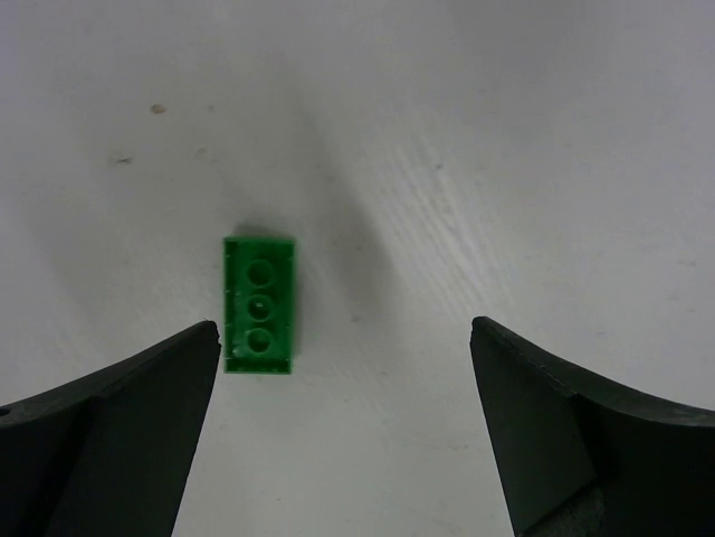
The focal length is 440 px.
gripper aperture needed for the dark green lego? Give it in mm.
roughly 31mm
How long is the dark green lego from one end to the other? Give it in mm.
roughly 64mm
